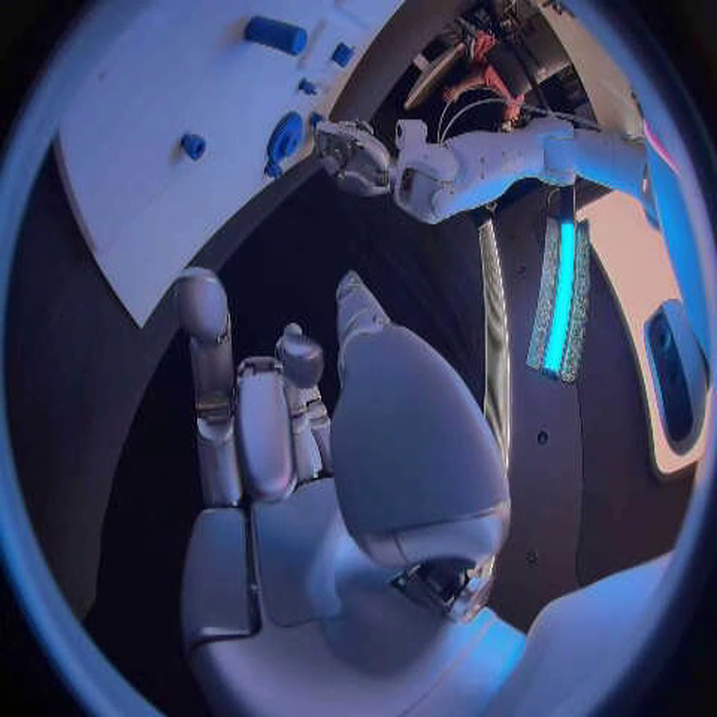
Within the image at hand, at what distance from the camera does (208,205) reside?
0.16m

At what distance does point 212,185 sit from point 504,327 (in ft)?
7.15

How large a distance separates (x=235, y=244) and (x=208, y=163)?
0.21 metres

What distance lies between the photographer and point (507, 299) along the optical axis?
5.628ft

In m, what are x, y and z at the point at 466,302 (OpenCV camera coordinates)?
(0.965, -0.386, 1.551)

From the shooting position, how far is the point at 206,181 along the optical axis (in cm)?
13.3

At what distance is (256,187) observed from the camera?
0.23 metres

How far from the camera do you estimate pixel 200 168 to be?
11.4 centimetres

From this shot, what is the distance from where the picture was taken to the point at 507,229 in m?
2.03

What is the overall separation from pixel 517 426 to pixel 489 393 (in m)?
0.35

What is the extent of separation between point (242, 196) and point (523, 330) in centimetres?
209.2

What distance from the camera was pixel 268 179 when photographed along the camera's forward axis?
25.2 cm

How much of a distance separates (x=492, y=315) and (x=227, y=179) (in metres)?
2.27

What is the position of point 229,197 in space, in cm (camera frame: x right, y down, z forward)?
(-15.1, -15.7, 18.9)

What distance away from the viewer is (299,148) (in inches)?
10.68

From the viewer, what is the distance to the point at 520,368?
1.36 meters

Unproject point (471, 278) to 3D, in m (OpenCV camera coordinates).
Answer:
(1.166, -0.639, 1.757)
